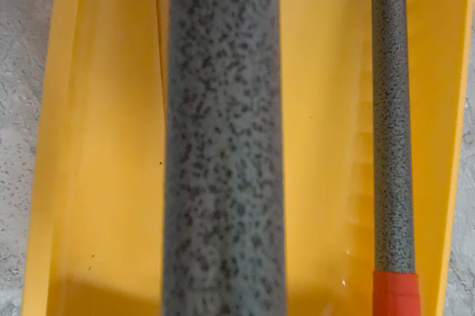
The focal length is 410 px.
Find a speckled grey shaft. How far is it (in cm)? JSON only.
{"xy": [226, 307], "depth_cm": 5.7}
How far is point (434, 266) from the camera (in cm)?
24.5
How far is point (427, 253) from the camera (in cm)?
24.8
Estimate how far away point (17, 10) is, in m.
0.195
